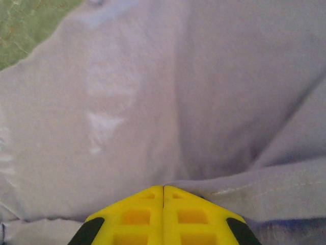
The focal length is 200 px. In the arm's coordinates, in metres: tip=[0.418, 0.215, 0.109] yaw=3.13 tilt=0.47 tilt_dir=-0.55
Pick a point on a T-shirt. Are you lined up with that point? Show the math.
T-shirt: at (127, 102)
Going straight down, the gripper lands at: (206, 141)
Offset right in the image ≈ -0.077 m
Offset up in the image ≈ 0.031 m
Image right, in the arm's axes = (cos(yaw), sin(yaw)) = (cos(3.13), sin(3.13)) = (-1.000, 0.012)
Image up, in the arm's axes = (-sin(yaw), cos(yaw)) = (-0.012, -1.000)
Move = offset right * image right + offset up * image up = -0.077 * (-1.000, 0.012) + 0.031 * (-0.012, -1.000) = (0.077, -0.032) m
New position = tip + move = (0.418, 0.215) + (0.077, -0.032) = (0.495, 0.183) m
Distance to move = sqrt(0.077^2 + (-0.032)^2) = 0.083 m
Lined up (within 0.02 m)? 0.083 >= 0.02, so no
